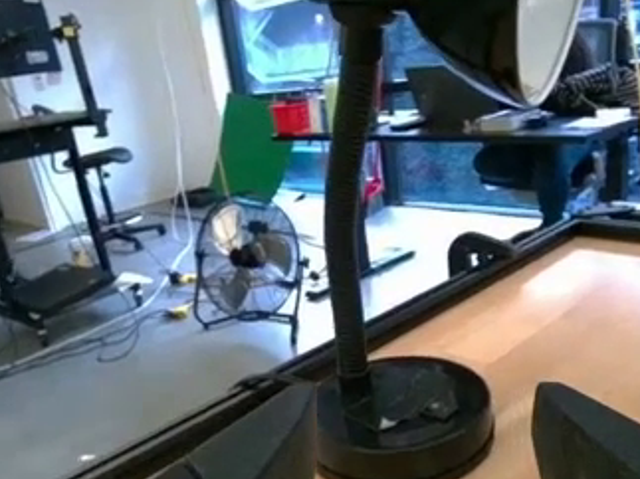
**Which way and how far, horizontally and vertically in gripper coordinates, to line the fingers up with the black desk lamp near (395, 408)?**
Right: 0.4 centimeters, then down: 14.6 centimeters.

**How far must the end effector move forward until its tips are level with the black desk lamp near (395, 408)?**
Approximately 26.4 centimeters.

